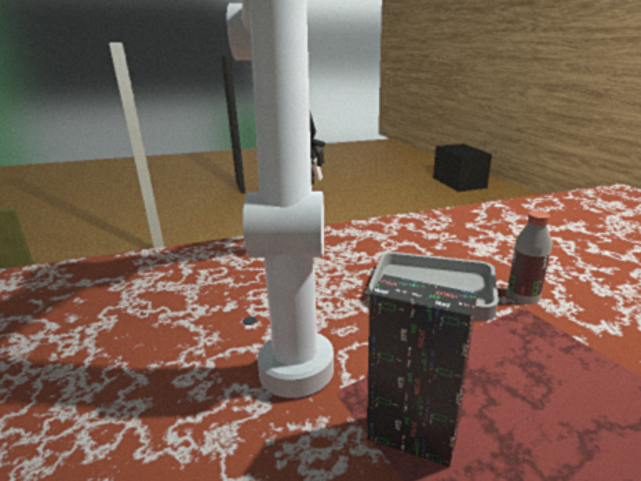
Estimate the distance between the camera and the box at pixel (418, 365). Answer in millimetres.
380 mm, roughly.
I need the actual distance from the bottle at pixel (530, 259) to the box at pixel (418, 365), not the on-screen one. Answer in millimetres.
About 347 mm.
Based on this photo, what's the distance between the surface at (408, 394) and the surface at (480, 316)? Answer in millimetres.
approx 273 mm
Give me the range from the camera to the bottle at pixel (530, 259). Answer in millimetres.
That's 627 mm.
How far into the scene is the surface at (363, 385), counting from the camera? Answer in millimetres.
It's about 521 mm away.
